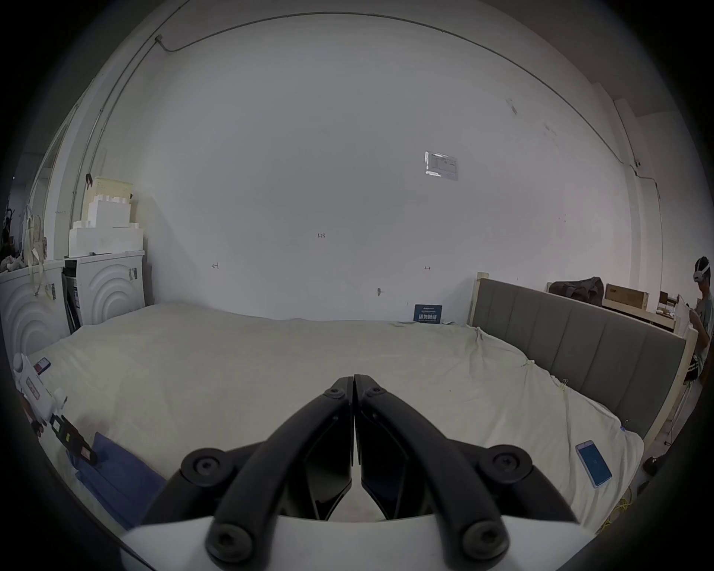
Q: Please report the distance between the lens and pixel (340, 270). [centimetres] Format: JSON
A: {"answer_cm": 113.3}
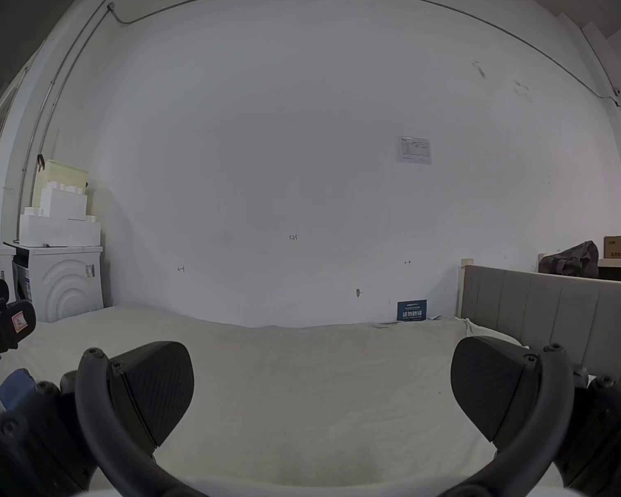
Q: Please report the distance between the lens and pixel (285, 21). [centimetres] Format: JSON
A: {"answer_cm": 113.1}
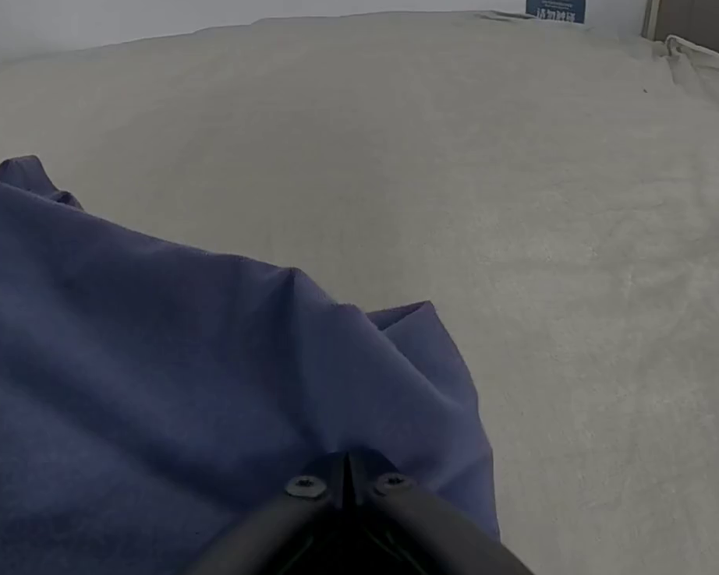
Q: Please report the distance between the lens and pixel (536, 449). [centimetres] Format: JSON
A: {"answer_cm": 13.8}
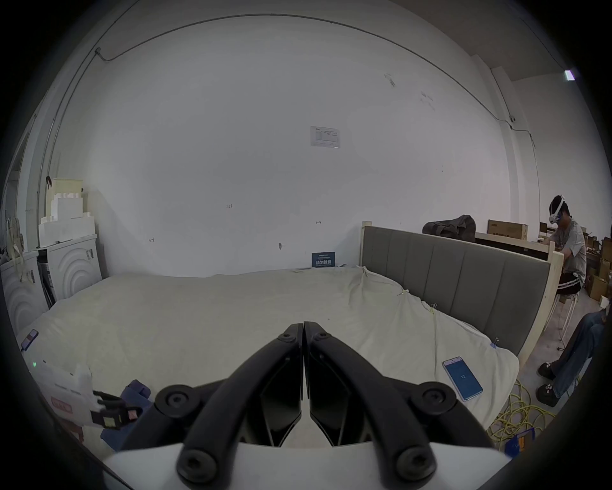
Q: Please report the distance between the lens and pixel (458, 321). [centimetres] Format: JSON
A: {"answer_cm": 43.9}
